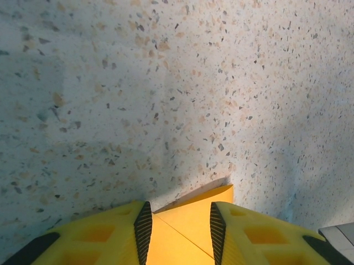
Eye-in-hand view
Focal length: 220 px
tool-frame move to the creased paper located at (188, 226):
0.4 centimeters to the right; 2.3 centimeters down; 1.0 centimeters forward
